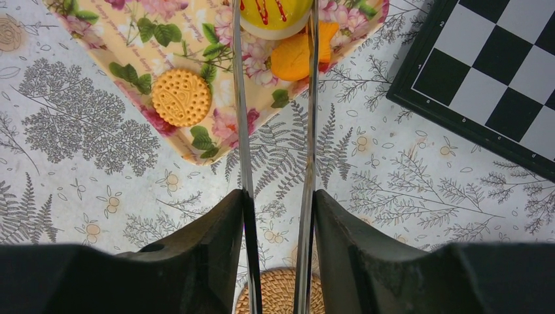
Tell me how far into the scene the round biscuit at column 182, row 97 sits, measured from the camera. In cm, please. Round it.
23 cm

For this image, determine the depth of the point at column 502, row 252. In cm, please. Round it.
3 cm

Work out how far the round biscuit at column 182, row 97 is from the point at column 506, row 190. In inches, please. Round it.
12 in

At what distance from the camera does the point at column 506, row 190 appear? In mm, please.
269 mm

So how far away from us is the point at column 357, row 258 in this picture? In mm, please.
61 mm

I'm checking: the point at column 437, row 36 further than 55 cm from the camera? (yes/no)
no

